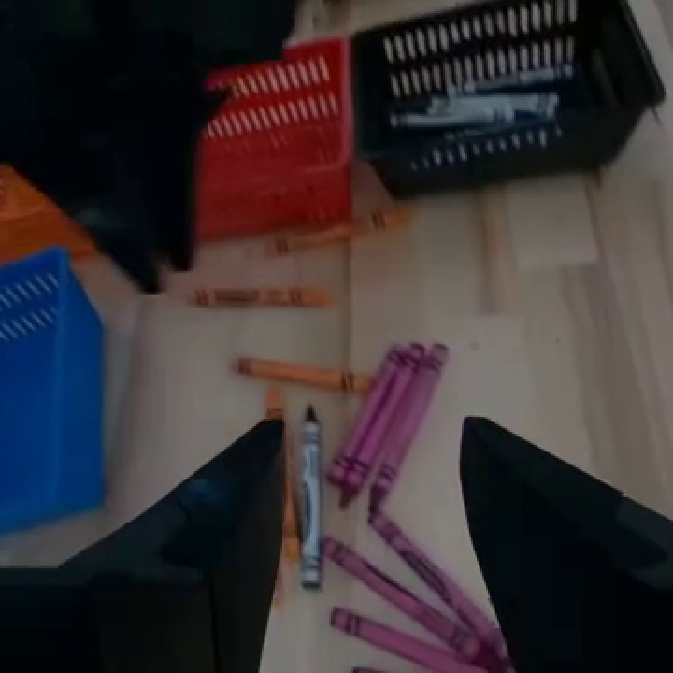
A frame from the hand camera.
After rotating the image a quarter turn to the right, would the orange crayon at x=318, y=376 sit above or below the magenta crayon at x=472, y=617? Answer: Above.
If the two vertical halves of the frame changed places, would the magenta crayon at x=472, y=617 be found to the right of the centre line? Answer: No.
If the black basket at x=481, y=43 were knocked straight sideways toward the farther of the photo's left and right edges, which edge would it head for, right or left? Answer: Left.
